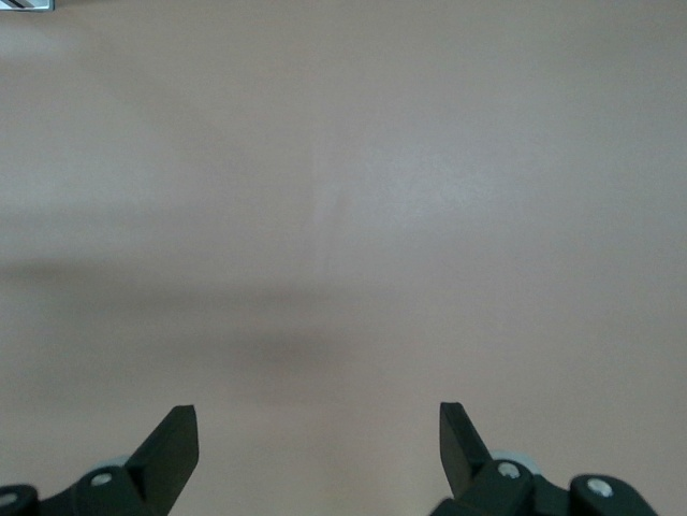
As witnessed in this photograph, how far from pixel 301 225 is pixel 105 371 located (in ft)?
1.390

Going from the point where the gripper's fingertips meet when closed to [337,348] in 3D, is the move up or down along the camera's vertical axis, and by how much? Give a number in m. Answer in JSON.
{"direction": "down", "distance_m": 0.087}

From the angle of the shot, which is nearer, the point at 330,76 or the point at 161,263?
the point at 330,76

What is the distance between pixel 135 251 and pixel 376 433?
505 mm

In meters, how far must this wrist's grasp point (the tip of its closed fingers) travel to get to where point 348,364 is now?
0.537

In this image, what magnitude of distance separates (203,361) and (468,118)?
1.918 ft

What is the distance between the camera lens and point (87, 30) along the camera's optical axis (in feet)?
2.153

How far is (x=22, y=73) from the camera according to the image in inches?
26.28

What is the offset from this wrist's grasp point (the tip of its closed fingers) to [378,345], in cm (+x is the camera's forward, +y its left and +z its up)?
(51.9, -6.4, -8.1)

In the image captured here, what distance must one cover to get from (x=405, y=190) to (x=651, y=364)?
1.599 ft

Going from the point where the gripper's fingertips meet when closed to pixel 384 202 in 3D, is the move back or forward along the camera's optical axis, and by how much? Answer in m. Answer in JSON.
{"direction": "forward", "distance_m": 0.497}

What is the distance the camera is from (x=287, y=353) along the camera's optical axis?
0.692 metres

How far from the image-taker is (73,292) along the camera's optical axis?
0.698 metres

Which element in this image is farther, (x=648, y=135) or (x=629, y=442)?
(x=629, y=442)

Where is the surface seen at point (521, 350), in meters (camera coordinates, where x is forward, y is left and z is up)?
(0.672, -0.284, -0.148)

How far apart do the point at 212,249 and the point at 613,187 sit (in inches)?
25.40

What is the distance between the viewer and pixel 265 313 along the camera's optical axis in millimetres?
687

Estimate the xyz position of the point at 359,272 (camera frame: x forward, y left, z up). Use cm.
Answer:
(67.3, -2.1, -2.1)

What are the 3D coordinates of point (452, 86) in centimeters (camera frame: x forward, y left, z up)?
(63.9, -16.4, 26.7)

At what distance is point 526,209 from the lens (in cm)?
65.1

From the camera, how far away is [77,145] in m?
0.675

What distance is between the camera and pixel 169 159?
67.0cm

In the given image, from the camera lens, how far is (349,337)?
68.4 cm

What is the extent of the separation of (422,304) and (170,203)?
0.443 metres
